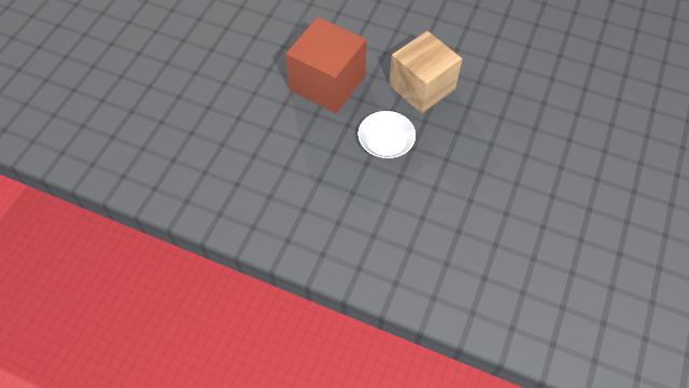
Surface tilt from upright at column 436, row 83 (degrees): 1
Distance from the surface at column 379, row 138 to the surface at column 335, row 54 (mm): 82
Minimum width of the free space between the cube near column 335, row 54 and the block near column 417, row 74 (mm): 24
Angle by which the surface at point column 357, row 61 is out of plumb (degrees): 0
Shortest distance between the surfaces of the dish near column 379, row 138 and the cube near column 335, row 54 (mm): 28
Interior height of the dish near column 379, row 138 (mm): 7
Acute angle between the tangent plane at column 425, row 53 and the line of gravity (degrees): 90
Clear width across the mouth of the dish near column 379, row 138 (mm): 48
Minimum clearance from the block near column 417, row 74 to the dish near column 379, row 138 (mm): 18
